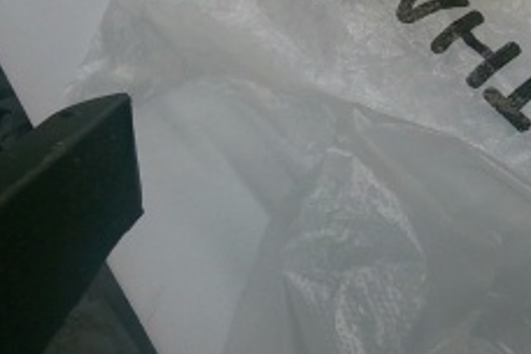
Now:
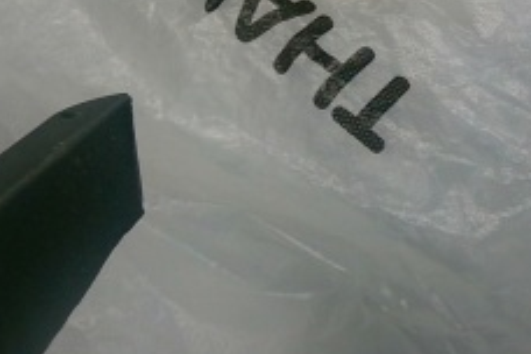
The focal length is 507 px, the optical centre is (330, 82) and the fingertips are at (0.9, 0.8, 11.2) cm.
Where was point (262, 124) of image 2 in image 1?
[413, 94]
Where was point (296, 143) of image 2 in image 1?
[445, 114]
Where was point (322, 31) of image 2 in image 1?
[475, 23]
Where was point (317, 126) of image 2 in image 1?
[468, 103]
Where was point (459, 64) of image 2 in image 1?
out of view
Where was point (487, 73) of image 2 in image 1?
out of view
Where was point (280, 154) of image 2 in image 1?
[429, 122]
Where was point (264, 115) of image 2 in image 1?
[416, 87]
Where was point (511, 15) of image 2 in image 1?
out of view
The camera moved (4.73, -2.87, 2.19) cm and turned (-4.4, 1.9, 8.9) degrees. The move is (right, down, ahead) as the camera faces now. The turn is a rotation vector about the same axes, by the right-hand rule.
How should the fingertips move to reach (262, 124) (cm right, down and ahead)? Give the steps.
Match in image 1: (413, 94)
Lens distortion: small
With the camera's turn undone = (413, 94) rotated by (4.4, -1.9, -8.9) degrees = (394, 44)
Disparity in x = 394 - 262 = 132 px
Pixels from centre = 394 - 330 = 64 px
Depth = (focal length × move right - pixels from centre × move ahead) / disparity = (507 × 4.73 - 64 × 2.19) / 132 = (2398.11 - 140.16) / 132 = 2257.95 / 132 = 17.1 cm
Right of the camera = (x - centre x) × depth / focal length = (262 - 330) × 17.1 / 507 = -2.3 cm
Down from the camera = (y - centre y) × depth / focal length = (124 - 82) × 17.1 / 507 = 1.4 cm
Offset = (right, down, depth) - fingertips = (-2.3, 1.4, 17.1) - (0.9, 0.8, 11.2) = (-3.2, 0.6, 5.9) cm
Between the fingers? no
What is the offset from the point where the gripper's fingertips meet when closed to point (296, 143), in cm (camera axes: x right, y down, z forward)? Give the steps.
Match in image 1: (445, 114)
Lens distortion: small
With the camera's turn undone = (445, 114) rotated by (4.4, -1.9, -8.9) degrees = (428, 58)
Disparity in x = 428 - 296 = 132 px
Pixels from centre = 428 - 330 = 98 px
Depth = (focal length × move right - pixels from centre × move ahead) / disparity = (507 × 4.73 - 98 × 2.19) / 132 = (2398.11 - 214.62) / 132 = 2183.49 / 132 = 16.5 cm
Right of the camera = (x - centre x) × depth / focal length = (296 - 330) × 16.5 / 507 = -1.1 cm
Down from the camera = (y - centre y) × depth / focal length = (143 - 82) × 16.5 / 507 = 2.0 cm
Offset = (right, down, depth) - fingertips = (-1.1, 2.0, 16.5) - (0.9, 0.8, 11.2) = (-2.0, 1.2, 5.3) cm
Between the fingers? no
